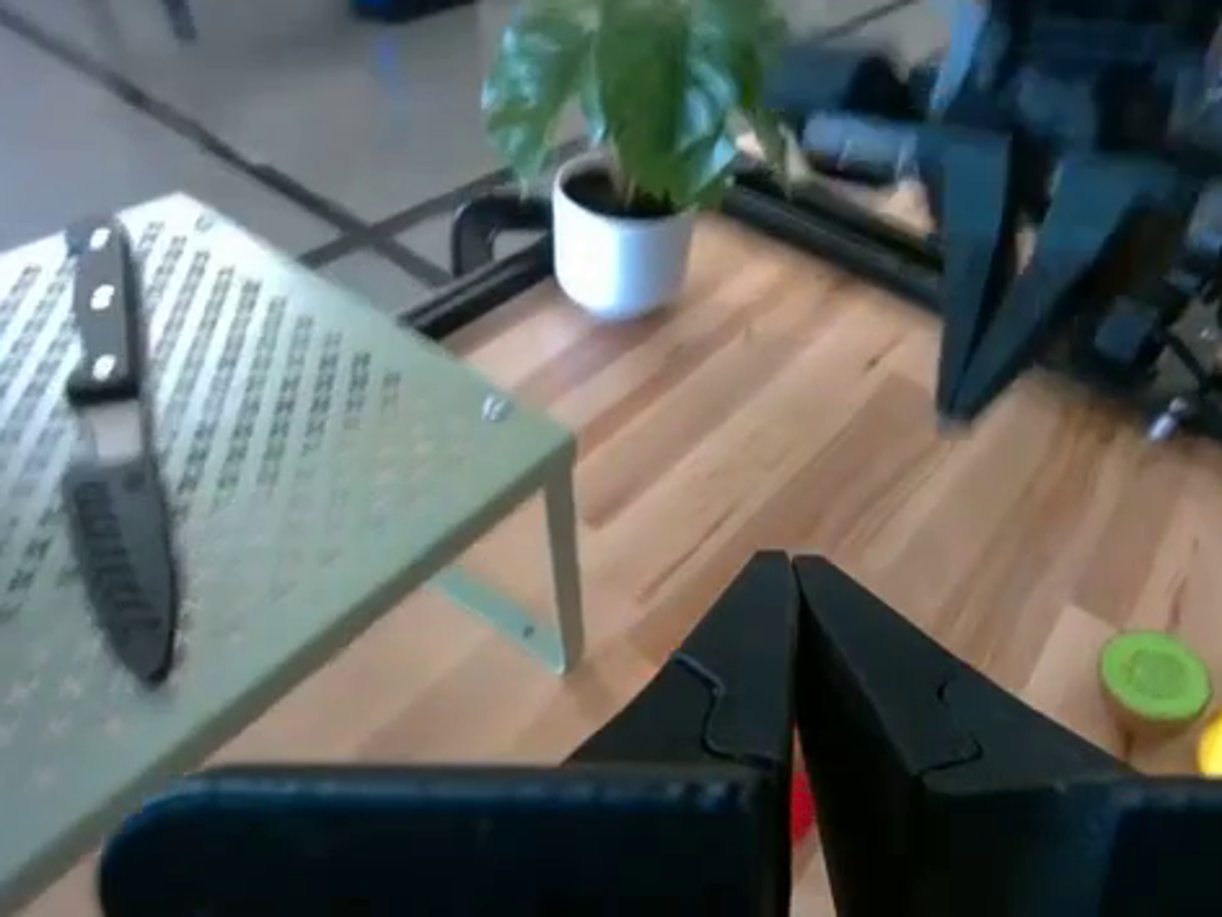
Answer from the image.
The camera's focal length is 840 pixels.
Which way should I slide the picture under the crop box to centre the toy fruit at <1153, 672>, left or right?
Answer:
left
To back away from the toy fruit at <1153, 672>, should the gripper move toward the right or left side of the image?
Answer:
left
